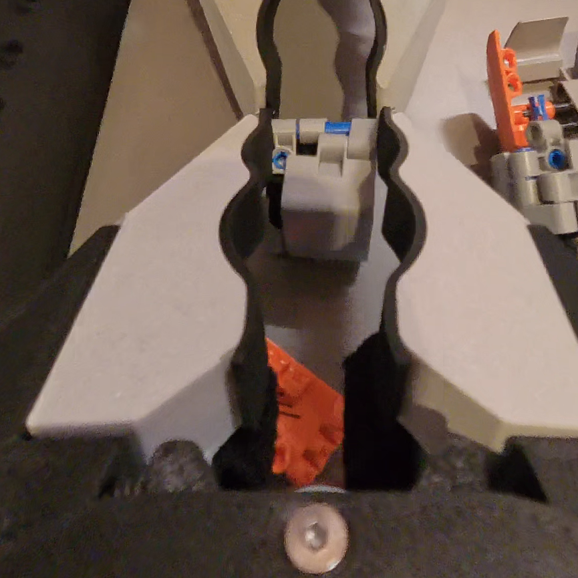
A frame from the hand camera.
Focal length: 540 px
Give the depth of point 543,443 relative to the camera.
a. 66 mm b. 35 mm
a

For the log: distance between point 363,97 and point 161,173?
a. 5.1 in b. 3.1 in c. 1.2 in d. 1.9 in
b

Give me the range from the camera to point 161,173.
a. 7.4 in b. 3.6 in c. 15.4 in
a

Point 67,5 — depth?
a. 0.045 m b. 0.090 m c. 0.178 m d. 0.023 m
c

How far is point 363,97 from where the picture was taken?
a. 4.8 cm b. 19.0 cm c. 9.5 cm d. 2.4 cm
b

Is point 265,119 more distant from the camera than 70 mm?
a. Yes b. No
a

